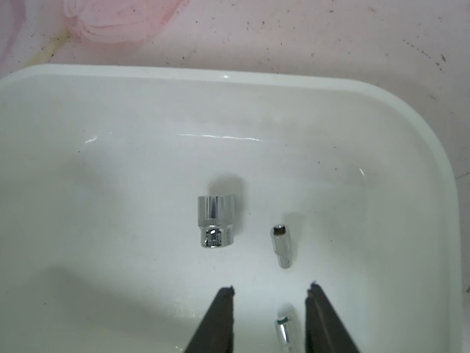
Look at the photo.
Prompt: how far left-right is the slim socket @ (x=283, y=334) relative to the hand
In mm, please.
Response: right 10 mm

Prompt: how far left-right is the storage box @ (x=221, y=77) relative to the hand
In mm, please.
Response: left 23 mm

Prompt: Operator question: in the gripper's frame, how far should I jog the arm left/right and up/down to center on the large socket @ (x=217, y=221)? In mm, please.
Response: left 35 mm, down 26 mm

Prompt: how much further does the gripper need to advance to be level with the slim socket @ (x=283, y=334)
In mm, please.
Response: ~32 mm

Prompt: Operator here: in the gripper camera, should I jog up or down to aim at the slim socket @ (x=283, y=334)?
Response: down

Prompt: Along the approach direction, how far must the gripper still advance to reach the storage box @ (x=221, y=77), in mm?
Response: ~63 mm

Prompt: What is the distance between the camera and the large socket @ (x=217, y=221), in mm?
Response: ~172 mm

